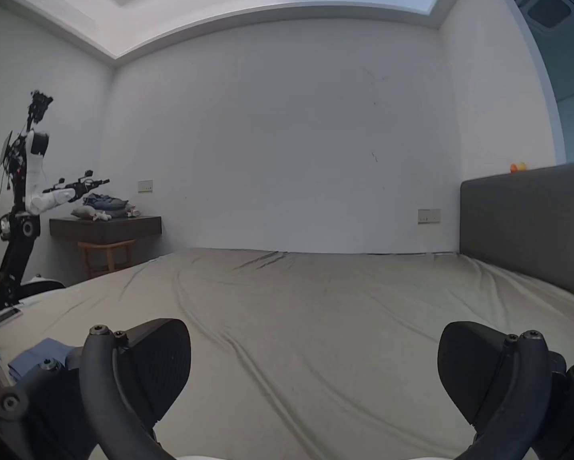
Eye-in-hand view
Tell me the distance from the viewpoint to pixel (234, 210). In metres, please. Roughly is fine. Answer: 1.6
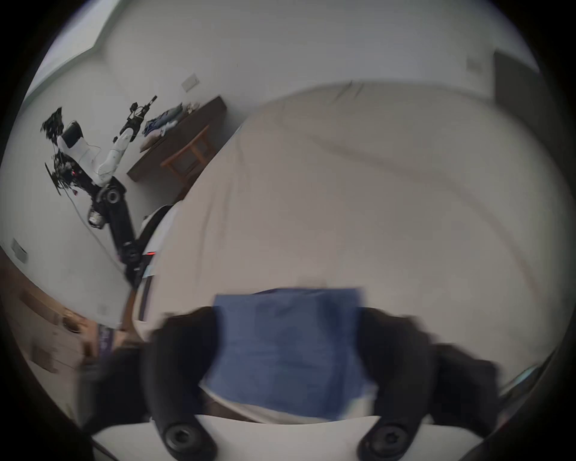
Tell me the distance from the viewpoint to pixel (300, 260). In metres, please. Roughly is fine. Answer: 0.3
